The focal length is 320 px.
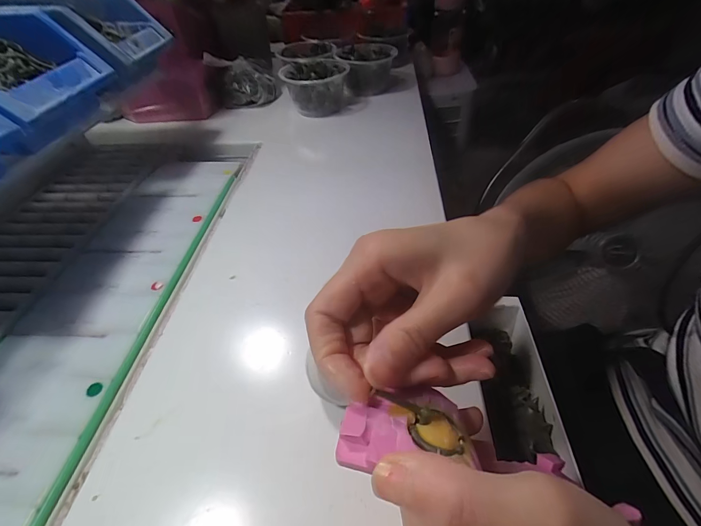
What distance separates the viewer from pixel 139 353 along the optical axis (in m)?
0.260

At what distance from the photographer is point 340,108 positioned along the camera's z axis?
0.561m

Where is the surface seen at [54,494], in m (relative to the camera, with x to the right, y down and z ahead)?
(-0.177, 0.139, 0.194)

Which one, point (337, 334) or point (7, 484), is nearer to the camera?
point (337, 334)

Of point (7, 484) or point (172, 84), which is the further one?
point (172, 84)

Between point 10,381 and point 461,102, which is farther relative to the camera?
point 461,102

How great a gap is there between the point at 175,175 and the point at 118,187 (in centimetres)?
7.7

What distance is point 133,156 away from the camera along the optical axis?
47.8cm

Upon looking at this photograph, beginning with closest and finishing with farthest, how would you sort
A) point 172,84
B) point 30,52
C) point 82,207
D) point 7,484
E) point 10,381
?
point 7,484 → point 10,381 → point 30,52 → point 82,207 → point 172,84

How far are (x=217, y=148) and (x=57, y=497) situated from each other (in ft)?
1.480

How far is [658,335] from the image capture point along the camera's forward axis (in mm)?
326

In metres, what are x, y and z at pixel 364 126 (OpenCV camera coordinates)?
(0.025, -0.254, 0.606)

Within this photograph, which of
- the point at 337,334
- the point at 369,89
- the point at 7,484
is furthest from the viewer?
the point at 369,89

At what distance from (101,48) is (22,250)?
0.232m

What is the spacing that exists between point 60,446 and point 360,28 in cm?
80.0

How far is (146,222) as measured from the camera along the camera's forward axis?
364mm

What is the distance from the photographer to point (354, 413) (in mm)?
130

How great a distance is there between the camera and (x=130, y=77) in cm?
34.5

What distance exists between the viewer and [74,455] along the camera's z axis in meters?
0.207

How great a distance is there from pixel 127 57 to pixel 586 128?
890 millimetres

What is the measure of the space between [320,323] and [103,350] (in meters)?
0.217

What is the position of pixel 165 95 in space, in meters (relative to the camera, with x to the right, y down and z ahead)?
(-0.312, -0.282, 0.546)

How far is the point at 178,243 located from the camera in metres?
0.338
